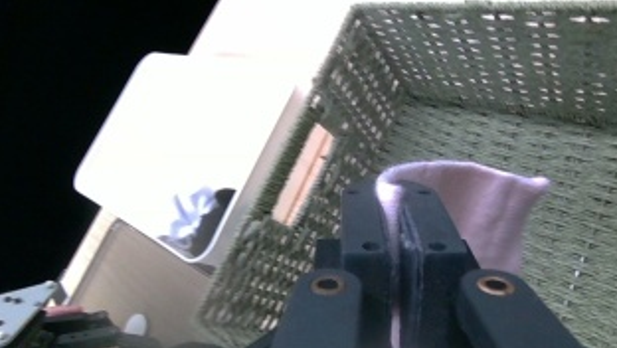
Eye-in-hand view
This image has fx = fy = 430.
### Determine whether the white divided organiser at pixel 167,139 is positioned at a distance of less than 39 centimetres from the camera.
no

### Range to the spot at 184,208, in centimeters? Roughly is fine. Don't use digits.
forty-three centimetres

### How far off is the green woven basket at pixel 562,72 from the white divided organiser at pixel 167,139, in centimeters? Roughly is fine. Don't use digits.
forty-five centimetres

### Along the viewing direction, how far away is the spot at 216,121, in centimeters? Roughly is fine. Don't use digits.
fifty-two centimetres

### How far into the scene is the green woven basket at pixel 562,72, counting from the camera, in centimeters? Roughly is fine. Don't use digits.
twenty-seven centimetres

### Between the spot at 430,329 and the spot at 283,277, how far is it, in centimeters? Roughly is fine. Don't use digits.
twenty-seven centimetres

